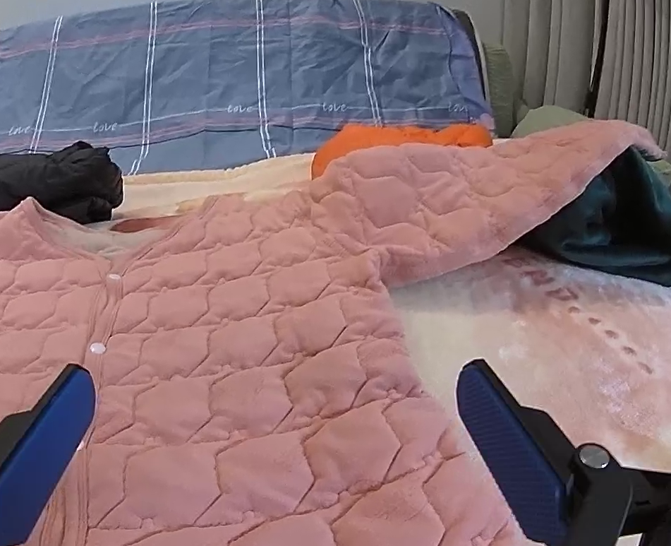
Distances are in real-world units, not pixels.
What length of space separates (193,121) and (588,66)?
1.237 meters

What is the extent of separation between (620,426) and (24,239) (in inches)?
22.64

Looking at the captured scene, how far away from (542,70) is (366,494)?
1.575 m

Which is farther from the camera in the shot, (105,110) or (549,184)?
(105,110)

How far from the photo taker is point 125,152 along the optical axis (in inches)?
38.13

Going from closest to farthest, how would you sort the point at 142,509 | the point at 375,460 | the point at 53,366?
the point at 142,509
the point at 375,460
the point at 53,366

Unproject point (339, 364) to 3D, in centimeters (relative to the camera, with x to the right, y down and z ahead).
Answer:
(0.4, 6.1, 28.9)

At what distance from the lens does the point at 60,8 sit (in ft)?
3.215

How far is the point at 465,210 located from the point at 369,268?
0.370 ft

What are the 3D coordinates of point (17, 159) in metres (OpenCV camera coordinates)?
(-0.420, -0.146, 0.448)

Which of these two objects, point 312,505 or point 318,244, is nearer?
point 312,505

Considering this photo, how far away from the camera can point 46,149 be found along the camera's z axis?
2.995 ft

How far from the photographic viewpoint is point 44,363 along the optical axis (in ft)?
0.870

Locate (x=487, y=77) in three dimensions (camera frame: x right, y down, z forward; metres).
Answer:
(0.517, -0.623, 1.258)

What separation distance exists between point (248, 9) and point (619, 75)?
43.94 inches

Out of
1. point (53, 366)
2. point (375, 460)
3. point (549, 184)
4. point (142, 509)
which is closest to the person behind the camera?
point (142, 509)

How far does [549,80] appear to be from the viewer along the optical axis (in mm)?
1290

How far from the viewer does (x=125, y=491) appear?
0.638ft

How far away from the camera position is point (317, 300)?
34.3cm

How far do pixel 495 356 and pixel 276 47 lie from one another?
107.1cm

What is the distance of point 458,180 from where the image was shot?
0.421m

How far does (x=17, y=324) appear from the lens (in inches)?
11.54

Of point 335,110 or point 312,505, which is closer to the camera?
point 312,505
